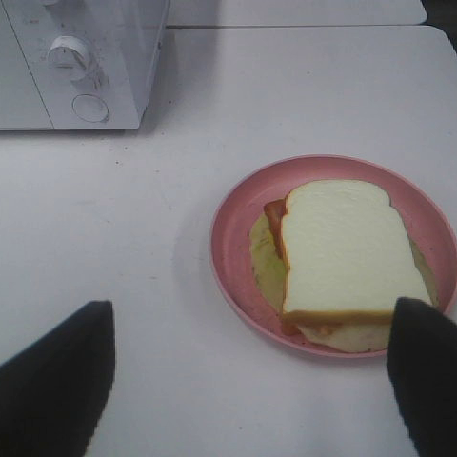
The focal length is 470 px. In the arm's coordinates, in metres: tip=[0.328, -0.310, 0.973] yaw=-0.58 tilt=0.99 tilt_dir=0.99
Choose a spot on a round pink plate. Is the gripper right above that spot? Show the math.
Round pink plate: pixel (232, 206)
Going straight down, the gripper lands: below the image
Offset right in the image ≈ -0.012 m
Offset up in the image ≈ 0.217 m
Image right, in the arm's axes = (cos(yaw), sin(yaw)) = (cos(-0.58), sin(-0.58)) = (0.836, -0.548)
Image up, in the arm's axes = (-sin(yaw), cos(yaw)) = (0.548, 0.836)
Move = offset right * image right + offset up * image up = -0.012 * (0.836, -0.548) + 0.217 * (0.548, 0.836) = (0.109, 0.188) m
New position = tip + move = (0.328, -0.310) + (0.109, 0.188) = (0.437, -0.122) m
Length of the move = sqrt(0.109^2 + 0.188^2) = 0.217 m
Lined up (within 0.02 m)? 0.217 >= 0.02, so no
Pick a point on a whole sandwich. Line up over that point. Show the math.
Whole sandwich: pixel (344, 252)
Going straight down, the gripper lands: below the image
Offset right in the image ≈ 0.076 m
Offset up in the image ≈ 0.144 m
Image right, in the arm's axes = (cos(yaw), sin(yaw)) = (cos(-0.58), sin(-0.58)) = (0.836, -0.548)
Image up, in the arm's axes = (-sin(yaw), cos(yaw)) = (0.548, 0.836)
Move = offset right * image right + offset up * image up = 0.076 * (0.836, -0.548) + 0.144 * (0.548, 0.836) = (0.142, 0.079) m
New position = tip + move = (0.328, -0.310) + (0.142, 0.079) = (0.470, -0.231) m
Length of the move = sqrt(0.142^2 + 0.079^2) = 0.162 m
Already lined up (within 0.02 m)? 0.162 >= 0.02, so no
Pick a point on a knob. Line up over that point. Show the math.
Knob: pixel (70, 53)
Going straight down, the gripper lands: below the image
Offset right in the image ≈ -0.157 m
Offset up in the image ≈ 0.324 m
Image right, in the arm's axes = (cos(yaw), sin(yaw)) = (cos(-0.58), sin(-0.58)) = (0.836, -0.548)
Image up, in the arm's axes = (-sin(yaw), cos(yaw)) = (0.548, 0.836)
Move = offset right * image right + offset up * image up = -0.157 * (0.836, -0.548) + 0.324 * (0.548, 0.836) = (0.046, 0.357) m
New position = tip + move = (0.328, -0.310) + (0.046, 0.357) = (0.374, 0.047) m
Length of the move = sqrt(0.046^2 + 0.357^2) = 0.360 m
Already lined up (within 0.02 m)? 0.360 >= 0.02, so no
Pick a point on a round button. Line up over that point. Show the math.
Round button: pixel (90, 108)
Going straight down, the gripper lands: below the image
Offset right in the image ≈ -0.161 m
Offset up in the image ≈ 0.336 m
Image right, in the arm's axes = (cos(yaw), sin(yaw)) = (cos(-0.58), sin(-0.58)) = (0.836, -0.548)
Image up, in the arm's axes = (-sin(yaw), cos(yaw)) = (0.548, 0.836)
Move = offset right * image right + offset up * image up = -0.161 * (0.836, -0.548) + 0.336 * (0.548, 0.836) = (0.050, 0.369) m
New position = tip + move = (0.328, -0.310) + (0.050, 0.369) = (0.378, 0.059) m
Length of the move = sqrt(0.050^2 + 0.369^2) = 0.372 m
Already lined up (within 0.02 m)? 0.372 >= 0.02, so no
